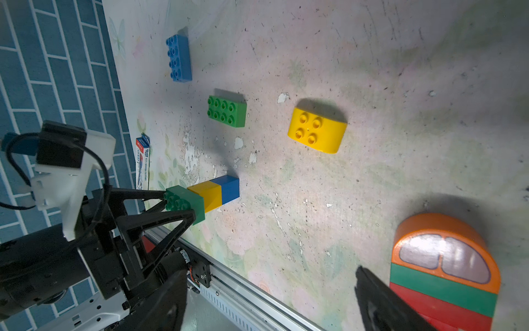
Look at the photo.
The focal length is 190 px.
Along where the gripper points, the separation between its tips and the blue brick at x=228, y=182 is 197 millimetres.
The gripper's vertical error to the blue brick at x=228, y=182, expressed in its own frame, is 60 millimetres down.
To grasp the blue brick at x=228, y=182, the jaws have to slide left.
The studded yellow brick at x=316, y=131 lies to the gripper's right.
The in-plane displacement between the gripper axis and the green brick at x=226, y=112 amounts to 60 millimetres left and 38 millimetres up.
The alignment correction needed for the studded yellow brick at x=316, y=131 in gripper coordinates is 51 millimetres right and 35 millimetres up.
